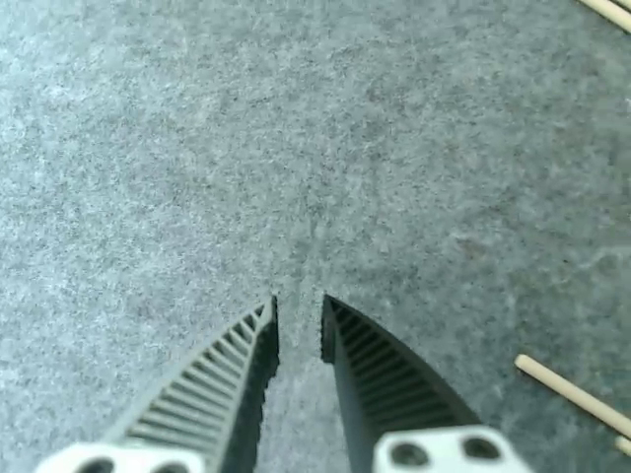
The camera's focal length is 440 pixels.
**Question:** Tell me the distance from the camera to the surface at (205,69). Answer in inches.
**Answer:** 8.6

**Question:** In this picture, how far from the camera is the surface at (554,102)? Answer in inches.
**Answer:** 7.5

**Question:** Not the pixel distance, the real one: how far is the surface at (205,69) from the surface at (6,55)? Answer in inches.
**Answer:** 4.5

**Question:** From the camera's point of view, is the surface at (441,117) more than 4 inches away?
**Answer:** Yes.

